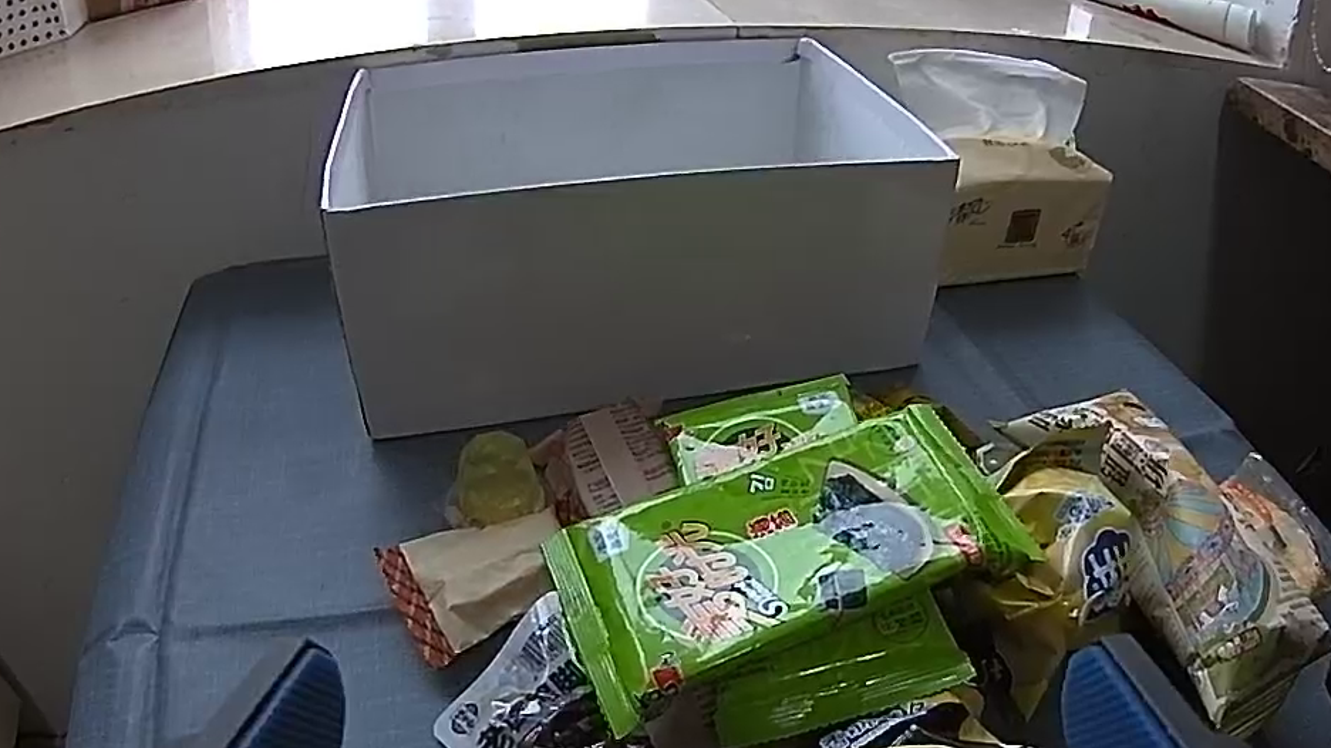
The 3D distance between the green seaweed snack packet @ (691, 583) and the white box @ (565, 231) comes to 168 mm.
In real life, the green seaweed snack packet @ (691, 583) is about 145 mm long.
